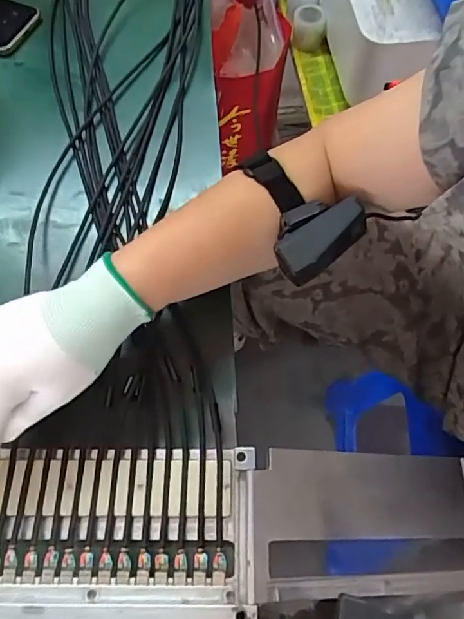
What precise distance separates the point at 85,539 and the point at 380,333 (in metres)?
0.300

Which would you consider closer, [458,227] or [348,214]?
[458,227]

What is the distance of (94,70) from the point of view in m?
0.487

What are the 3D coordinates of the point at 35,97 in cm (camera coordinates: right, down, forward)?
(-21.3, -23.0, 50.3)

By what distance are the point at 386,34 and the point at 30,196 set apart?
1.501 feet

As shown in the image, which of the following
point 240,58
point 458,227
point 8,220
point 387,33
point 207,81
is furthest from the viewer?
point 240,58

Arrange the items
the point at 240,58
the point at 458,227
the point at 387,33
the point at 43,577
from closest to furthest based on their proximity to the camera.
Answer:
the point at 458,227, the point at 43,577, the point at 387,33, the point at 240,58

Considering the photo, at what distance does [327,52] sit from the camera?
0.721m

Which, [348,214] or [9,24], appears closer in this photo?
[348,214]

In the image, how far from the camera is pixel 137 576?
0.327m

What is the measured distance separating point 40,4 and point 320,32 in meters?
0.408

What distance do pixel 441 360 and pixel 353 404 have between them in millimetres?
502

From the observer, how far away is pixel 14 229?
433 mm

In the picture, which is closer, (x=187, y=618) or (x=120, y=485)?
(x=187, y=618)

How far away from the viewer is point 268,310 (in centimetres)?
46.7

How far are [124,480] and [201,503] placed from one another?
0.182ft

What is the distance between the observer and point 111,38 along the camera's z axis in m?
0.499

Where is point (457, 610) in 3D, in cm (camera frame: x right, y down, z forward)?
(16.1, 21.1, 37.0)

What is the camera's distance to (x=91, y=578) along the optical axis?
1.072ft

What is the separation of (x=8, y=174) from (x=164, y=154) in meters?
0.157

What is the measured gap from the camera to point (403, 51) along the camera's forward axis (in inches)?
24.48

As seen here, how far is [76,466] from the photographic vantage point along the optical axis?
0.349m

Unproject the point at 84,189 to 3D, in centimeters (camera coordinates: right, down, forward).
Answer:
(-13.8, -11.3, 44.4)
